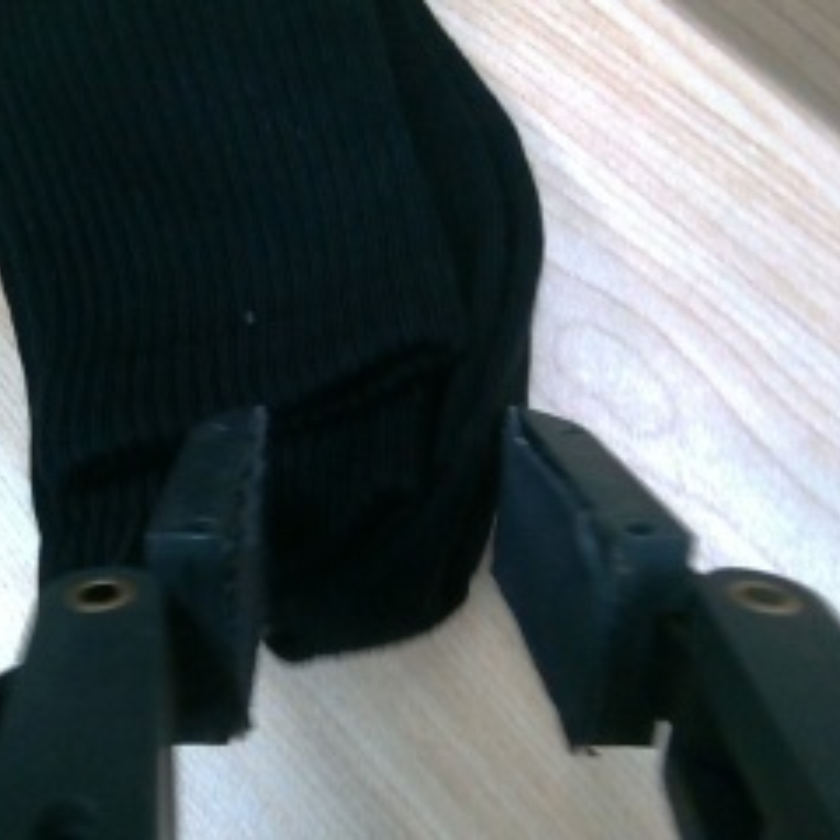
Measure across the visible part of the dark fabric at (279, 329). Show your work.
True span ~ 8.3 cm
Edges: (19, 329), (526, 329)
Span in the image = 526 - 19 = 507 px
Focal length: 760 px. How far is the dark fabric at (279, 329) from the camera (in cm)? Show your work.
Depth = focal length * true span / span in the image = 760 * 8.3 / 507 = 12.4 cm
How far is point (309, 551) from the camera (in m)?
0.109
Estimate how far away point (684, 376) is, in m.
0.130
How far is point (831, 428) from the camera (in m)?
0.124
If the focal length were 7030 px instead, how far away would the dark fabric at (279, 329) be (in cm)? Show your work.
Depth = focal length * true span / span in the image = 7030 * 8.3 / 507 = 115.1 cm
